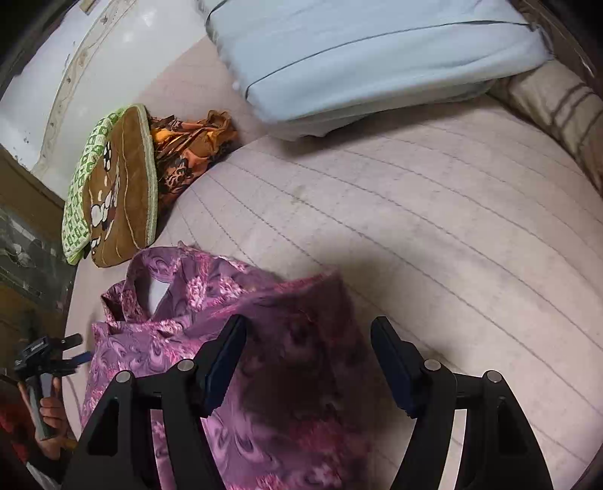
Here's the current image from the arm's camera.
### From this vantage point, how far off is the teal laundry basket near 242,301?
I can't answer that: there isn't a teal laundry basket in the photo.

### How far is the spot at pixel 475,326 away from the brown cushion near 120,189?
The actual distance between the spot at pixel 475,326 and the brown cushion near 120,189 is close to 49.5cm.

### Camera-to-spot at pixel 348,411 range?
As far as I can tell, the spot at pixel 348,411 is 10.7cm from the camera.

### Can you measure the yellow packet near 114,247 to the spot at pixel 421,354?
I can't tell, because I don't see any yellow packet.

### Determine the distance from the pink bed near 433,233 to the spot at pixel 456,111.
The actual distance between the pink bed near 433,233 and the spot at pixel 456,111 is close to 16.0cm.

